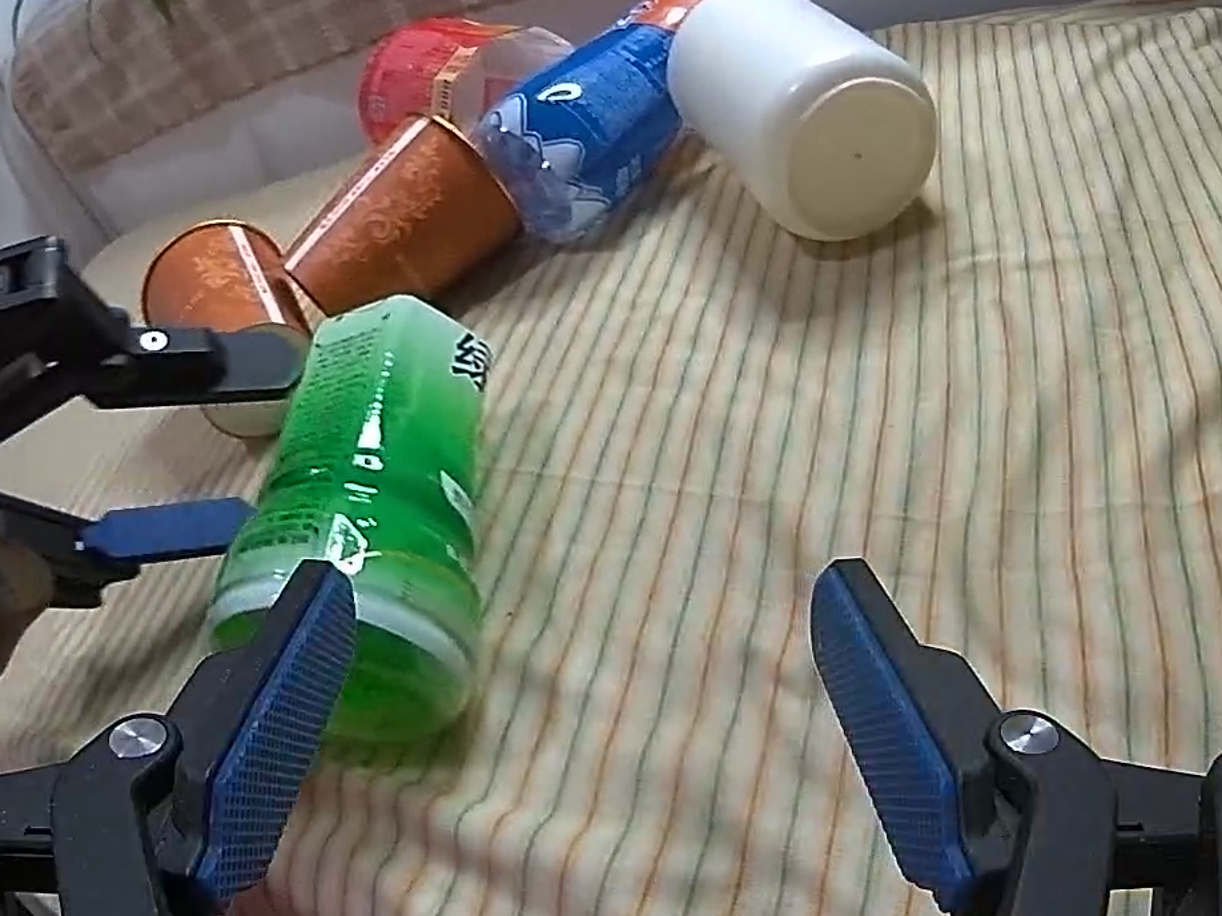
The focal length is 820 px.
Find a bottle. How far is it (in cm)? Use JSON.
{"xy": [585, 124], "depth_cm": 30.2}
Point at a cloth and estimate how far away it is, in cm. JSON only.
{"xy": [1065, 430], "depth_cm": 18.4}
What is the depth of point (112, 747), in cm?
6.8
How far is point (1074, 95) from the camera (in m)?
0.27
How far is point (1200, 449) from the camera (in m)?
0.16
